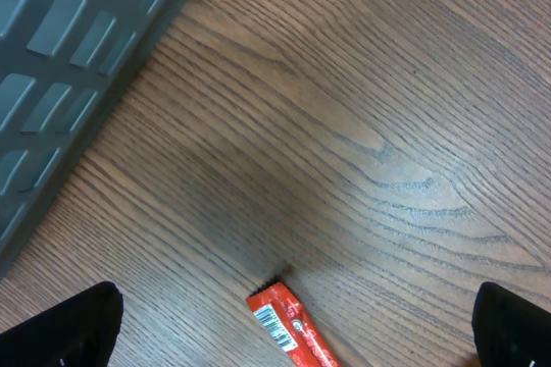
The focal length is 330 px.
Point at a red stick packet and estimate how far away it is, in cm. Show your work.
Position in the image: (274, 305)
Endpoints: (278, 344), (310, 318)
Apparent span = sqrt((310 - 278)^2 + (344 - 318)^2) = 41 px
True span ≈ 2.7 cm
Distance from the camera = focal length * true span / apparent span = 330 * 2.7 / 41 = 21.7 cm
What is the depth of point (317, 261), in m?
0.225
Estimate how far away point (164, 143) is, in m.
0.222
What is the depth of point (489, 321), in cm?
8.5
